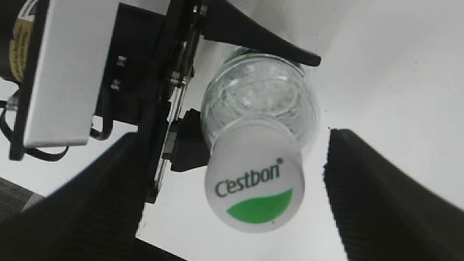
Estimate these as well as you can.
Q1. The bottle: left or right of the hand?
Options: left | right
A1. right

Q2. How far are the pincers' tips from the white cap? Round it.
A2. 1 cm.

